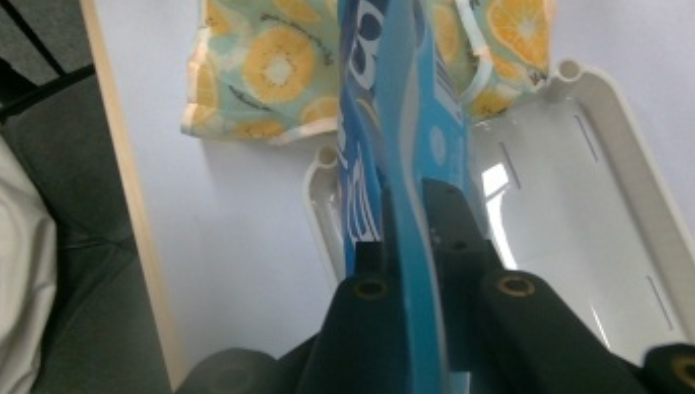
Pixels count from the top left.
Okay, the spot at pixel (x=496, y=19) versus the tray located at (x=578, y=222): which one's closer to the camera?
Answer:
spot at pixel (x=496, y=19)
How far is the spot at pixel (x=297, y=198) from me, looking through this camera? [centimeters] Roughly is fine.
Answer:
32
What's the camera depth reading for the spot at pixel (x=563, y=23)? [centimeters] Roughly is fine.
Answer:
31
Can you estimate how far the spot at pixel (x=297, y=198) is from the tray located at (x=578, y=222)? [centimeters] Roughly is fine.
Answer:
19
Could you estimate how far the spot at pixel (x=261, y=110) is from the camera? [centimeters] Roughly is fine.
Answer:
27
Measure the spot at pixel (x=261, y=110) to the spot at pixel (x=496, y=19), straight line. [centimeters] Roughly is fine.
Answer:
15
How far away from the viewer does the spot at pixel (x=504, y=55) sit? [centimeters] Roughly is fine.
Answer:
23
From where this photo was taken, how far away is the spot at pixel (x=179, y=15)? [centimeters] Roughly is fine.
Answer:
37
